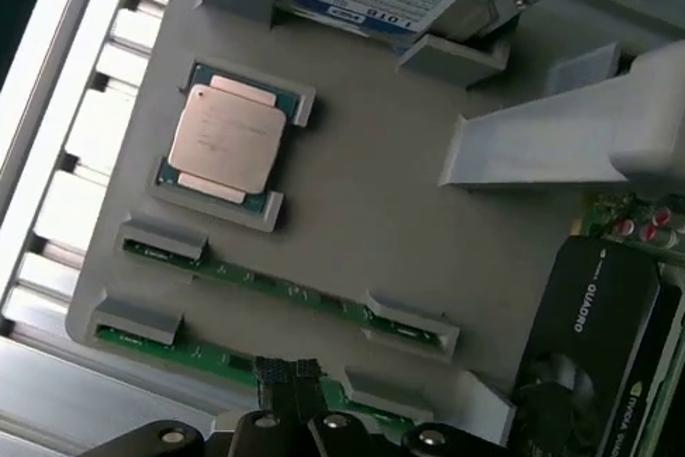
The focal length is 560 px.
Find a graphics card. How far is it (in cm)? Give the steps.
Pixel: (611, 311)
Edges: (528, 336), (658, 382)
Apparent span = sqrt((658 - 528)^2 + (382 - 336)^2) = 138 px
Actual span ≈ 5.0 cm
Depth = focal length * actual span / apparent span = 560 * 5.0 / 138 = 20.3 cm
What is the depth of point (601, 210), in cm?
22.5
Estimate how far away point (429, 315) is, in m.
0.238
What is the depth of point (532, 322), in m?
0.247
